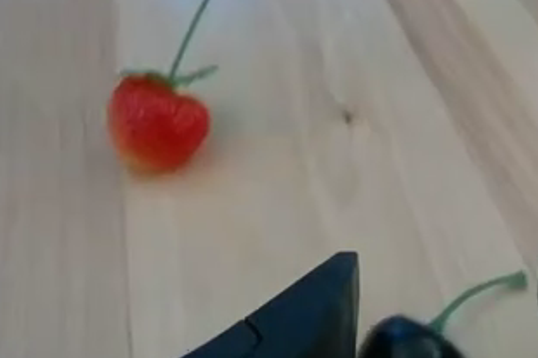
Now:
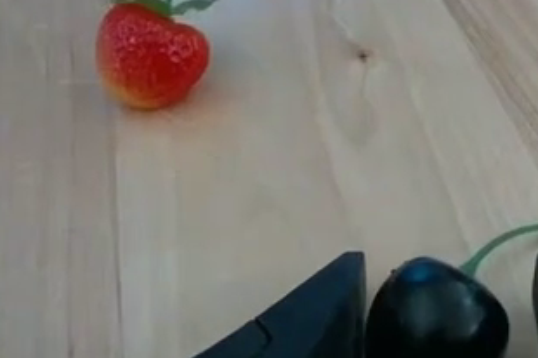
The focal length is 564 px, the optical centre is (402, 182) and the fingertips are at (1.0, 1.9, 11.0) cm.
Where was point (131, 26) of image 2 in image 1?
[138, 101]
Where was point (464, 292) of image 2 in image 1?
[433, 347]
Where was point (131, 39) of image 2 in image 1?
[138, 112]
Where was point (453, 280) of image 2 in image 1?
[424, 336]
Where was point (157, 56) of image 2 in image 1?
[162, 127]
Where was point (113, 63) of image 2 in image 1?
[123, 134]
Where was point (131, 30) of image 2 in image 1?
[138, 104]
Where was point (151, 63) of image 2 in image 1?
[157, 133]
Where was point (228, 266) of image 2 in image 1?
[227, 316]
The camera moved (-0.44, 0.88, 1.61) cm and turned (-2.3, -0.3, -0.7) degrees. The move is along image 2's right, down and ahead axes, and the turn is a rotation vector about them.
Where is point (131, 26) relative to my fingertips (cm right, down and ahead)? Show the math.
Same point in image 1: (138, 101)
Lens distortion: small
Without the rotation = (138, 101) rotated by (2.3, 0.3, 0.7) degrees = (141, 75)
Shift in y = 75 - 26 = 49 px
Pixels from centre = 75 - 182 = -107 px
Depth = (focal length · move down - pixels from centre · move ahead) / shift = (564 · 0.88 - (-107) · 1.61) / 49 = (496.32 - (-172.27)) / 49 = 668.59 / 49 = 13.6 cm
Right of the camera = (x - centre x) · depth / focal length = (131 - 402) · 13.6 / 564 = -6.5 cm
Down from the camera = (y - centre y) · depth / focal length = (26 - 182) · 13.6 / 564 = -3.8 cm
Offset = (right, down, depth) - fingertips = (-6.5, -3.8, 13.6) - (1.0, 1.9, 11.0) = (-7.5, -5.7, 2.6) cm
If I closed now, would that point be between the fingertips? no
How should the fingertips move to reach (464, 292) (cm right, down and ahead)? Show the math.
Same point in image 1: (433, 347)
Lens distortion: small
Without the rotation = (433, 347) rotated by (2.3, 0.3, 0.7) degrees = (434, 323)
Shift in y = 323 - 292 = 31 px
Pixels from centre = 323 - 182 = 141 px
Depth = (focal length · move down - pixels from centre · move ahead) / shift = (564 · 0.88 - 141 · 1.61) / 31 = (496.32 - 227.01) / 31 = 269.31 / 31 = 8.7 cm
Right of the camera = (x - centre x) · depth / focal length = (464 - 402) · 8.7 / 564 = 1.0 cm
Down from the camera = (y - centre y) · depth / focal length = (292 - 182) · 8.7 / 564 = 1.7 cm
Offset = (right, down, depth) - fingertips = (1.0, 1.7, 8.7) - (1.0, 1.9, 11.0) = (0.0, -0.2, -2.3) cm
If I closed now, would that point be between the fingertips? yes
